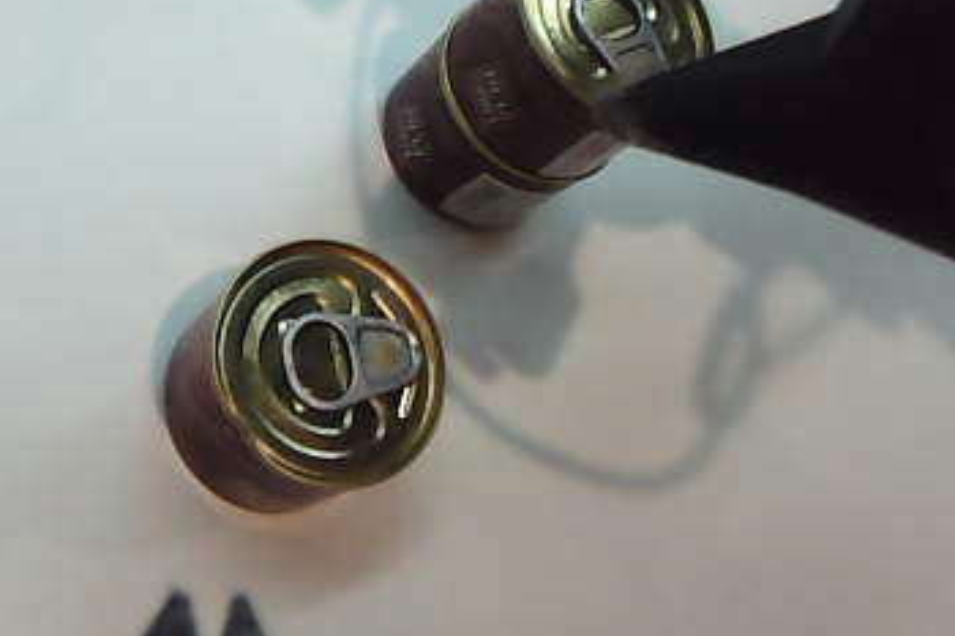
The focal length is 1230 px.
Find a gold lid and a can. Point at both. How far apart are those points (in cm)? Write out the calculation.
Gold lid: pixel (615, 15), depth ≈ 27.9 cm
Can: pixel (306, 383), depth ≈ 25.6 cm
Offset in the image plane ≈ 10.5 cm
Depth offset = 27.9 - 25.6 = 2.3 cm
Total distance = sqrt(offset in the image plane^2 + depth offset^2) = sqrt(10.5^2 + 2.3^2) = 10.7 cm
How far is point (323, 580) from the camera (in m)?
0.279
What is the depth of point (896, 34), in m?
0.197
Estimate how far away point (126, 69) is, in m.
0.312
